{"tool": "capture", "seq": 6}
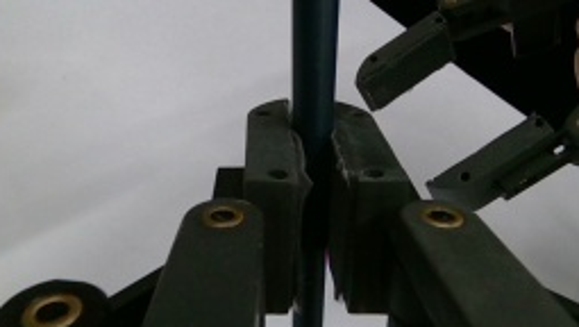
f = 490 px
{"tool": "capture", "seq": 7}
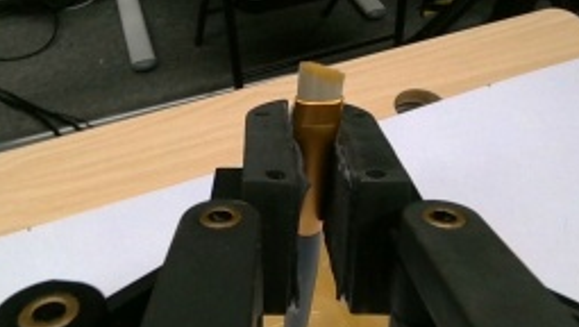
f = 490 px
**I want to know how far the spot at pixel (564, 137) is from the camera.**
about 0.417 meters

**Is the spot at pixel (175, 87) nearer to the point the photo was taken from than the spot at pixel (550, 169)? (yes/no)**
no

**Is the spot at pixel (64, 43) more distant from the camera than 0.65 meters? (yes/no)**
yes

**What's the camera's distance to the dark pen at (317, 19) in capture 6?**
about 0.090 meters

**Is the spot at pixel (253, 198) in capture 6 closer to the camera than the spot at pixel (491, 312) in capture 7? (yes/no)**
no

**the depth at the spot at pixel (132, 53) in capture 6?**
about 0.291 meters

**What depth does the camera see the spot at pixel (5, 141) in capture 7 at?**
about 1.229 meters

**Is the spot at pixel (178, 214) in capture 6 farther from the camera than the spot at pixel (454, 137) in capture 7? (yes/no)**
no

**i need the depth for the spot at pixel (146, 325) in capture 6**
about 0.055 meters

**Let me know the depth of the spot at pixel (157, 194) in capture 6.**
about 0.230 meters

